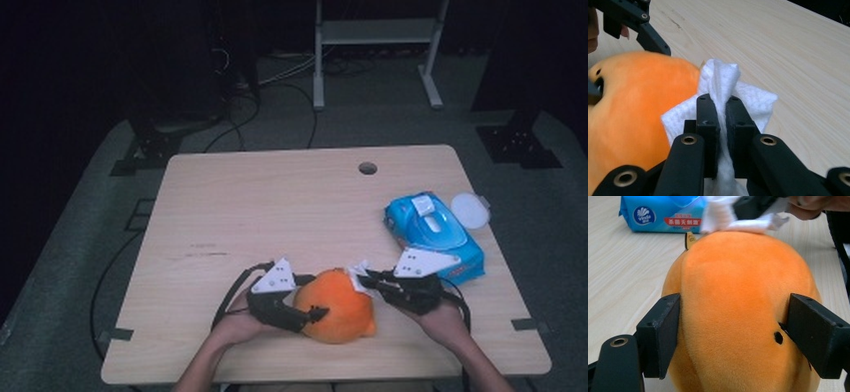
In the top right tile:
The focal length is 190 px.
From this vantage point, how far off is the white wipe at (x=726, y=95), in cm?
Around 9.9 centimetres.

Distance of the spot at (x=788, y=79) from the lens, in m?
0.299 metres, roughly.

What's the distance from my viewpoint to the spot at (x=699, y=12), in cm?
43.5 centimetres, roughly.

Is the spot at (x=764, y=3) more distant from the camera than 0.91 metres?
No.

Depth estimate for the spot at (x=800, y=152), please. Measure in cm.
About 21.3 centimetres from the camera.

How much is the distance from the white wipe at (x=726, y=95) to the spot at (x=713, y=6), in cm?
Approximately 43.2 centimetres.

